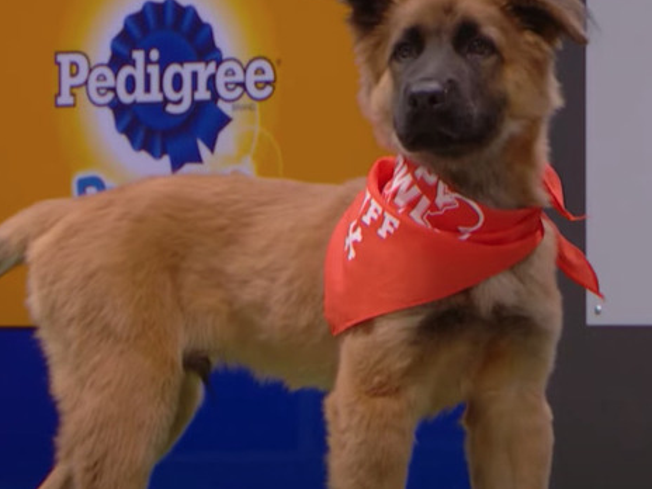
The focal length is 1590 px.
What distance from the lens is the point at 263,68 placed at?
22.9 ft

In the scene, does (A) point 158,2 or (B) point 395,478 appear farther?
(A) point 158,2

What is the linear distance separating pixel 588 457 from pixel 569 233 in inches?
35.9

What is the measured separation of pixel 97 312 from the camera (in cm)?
497

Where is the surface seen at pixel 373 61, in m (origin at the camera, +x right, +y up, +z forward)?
(0.13, 0.51, 4.44)

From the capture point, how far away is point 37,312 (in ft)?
17.1

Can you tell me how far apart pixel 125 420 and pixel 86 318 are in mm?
371

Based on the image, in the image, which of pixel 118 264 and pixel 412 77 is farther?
pixel 118 264

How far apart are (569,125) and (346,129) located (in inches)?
38.4

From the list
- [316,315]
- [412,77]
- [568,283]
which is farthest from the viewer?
[568,283]

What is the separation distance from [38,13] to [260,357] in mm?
2778

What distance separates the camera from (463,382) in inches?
174

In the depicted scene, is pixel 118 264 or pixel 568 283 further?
pixel 568 283

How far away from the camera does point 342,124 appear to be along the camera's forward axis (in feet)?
22.5

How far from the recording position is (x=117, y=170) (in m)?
7.17

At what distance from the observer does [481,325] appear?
4312mm

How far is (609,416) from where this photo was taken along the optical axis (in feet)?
21.2

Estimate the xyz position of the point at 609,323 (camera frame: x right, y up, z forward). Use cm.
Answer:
(115, -32, 646)

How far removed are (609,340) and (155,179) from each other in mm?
2109

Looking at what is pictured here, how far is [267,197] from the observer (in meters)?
5.19

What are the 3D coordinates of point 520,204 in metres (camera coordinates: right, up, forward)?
(0.54, 0.11, 4.43)

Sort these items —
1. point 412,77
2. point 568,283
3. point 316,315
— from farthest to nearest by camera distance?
point 568,283 > point 316,315 > point 412,77

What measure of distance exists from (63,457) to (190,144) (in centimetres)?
226
